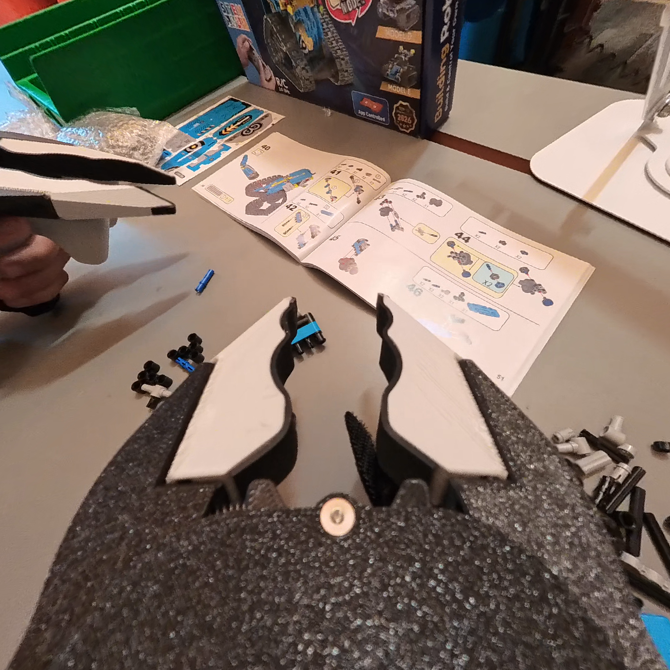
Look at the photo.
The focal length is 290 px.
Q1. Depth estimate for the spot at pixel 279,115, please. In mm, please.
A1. 386

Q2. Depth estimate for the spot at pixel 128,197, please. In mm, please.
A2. 198

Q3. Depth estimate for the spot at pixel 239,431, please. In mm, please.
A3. 72

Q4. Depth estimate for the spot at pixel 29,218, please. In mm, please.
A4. 189

